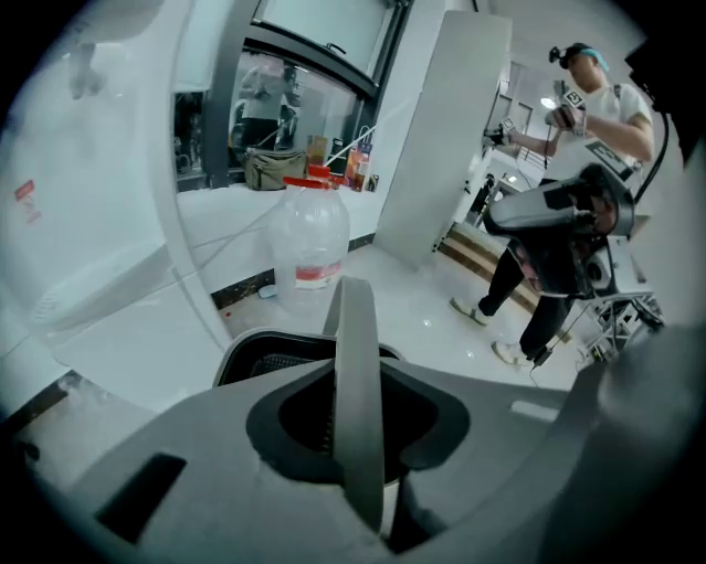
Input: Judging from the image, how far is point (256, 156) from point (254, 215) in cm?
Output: 22.8 cm
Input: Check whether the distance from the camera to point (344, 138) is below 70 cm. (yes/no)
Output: No
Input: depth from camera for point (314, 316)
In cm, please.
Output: 67.1 cm
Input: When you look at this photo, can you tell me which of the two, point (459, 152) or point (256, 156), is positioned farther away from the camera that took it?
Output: Point (459, 152)
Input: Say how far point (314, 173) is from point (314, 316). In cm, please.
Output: 51.9 cm
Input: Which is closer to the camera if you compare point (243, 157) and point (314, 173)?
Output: Point (314, 173)
